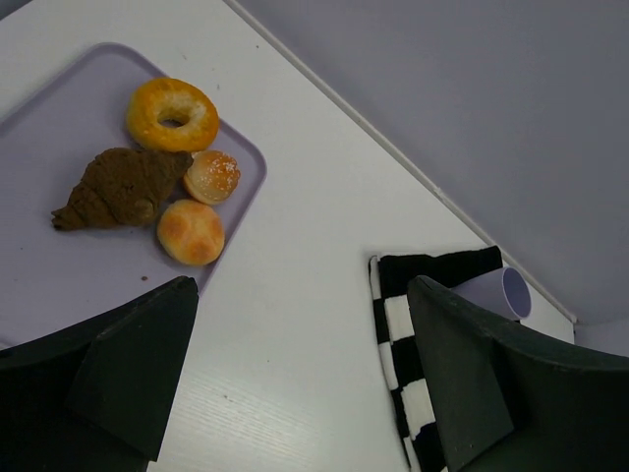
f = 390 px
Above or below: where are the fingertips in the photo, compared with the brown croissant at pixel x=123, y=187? Below.
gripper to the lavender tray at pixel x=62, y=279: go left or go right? Left.
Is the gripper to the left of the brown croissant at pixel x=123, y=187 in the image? No.
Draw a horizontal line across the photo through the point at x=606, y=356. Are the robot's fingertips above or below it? Above.
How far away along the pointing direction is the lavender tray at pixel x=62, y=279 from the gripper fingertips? 9.3cm.
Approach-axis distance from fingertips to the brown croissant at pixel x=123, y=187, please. 15.9cm.
